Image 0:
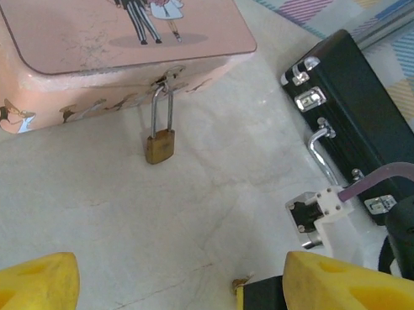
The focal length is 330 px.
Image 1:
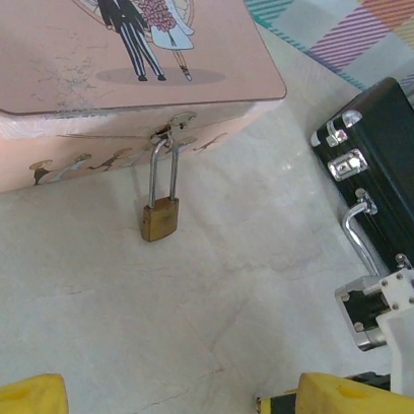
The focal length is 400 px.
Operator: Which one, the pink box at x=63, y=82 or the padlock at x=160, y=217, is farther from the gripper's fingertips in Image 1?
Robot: The padlock.
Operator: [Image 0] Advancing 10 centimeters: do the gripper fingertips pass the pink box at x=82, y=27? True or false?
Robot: False.
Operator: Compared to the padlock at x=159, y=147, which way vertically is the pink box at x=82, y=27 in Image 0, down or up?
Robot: Up.
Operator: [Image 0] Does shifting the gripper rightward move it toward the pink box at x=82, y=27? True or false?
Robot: False.
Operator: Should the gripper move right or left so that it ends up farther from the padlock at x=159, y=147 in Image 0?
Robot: Right.
